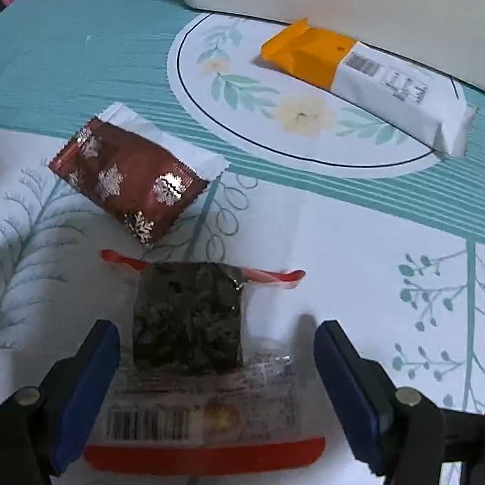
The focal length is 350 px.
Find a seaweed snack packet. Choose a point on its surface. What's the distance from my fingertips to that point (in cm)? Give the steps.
Where the fingertips would meet: at (218, 329), depth ~ 12.9 cm
Seaweed snack packet: at (193, 354), depth ~ 11.7 cm
Ahead = object depth - fingertip depth = 11.7 - 12.9 = -1.2 cm
Right of the fingertips ~ -0.9 cm
Down from the fingertips ~ 0.6 cm
Straight-line distance = sqrt(ahead**2 + right**2 + down**2) = sqrt((-1.2)**2 + (-0.9)**2 + 0.6**2) = 1.6 cm
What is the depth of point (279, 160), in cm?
16.0
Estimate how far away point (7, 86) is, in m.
0.213
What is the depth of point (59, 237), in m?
0.150
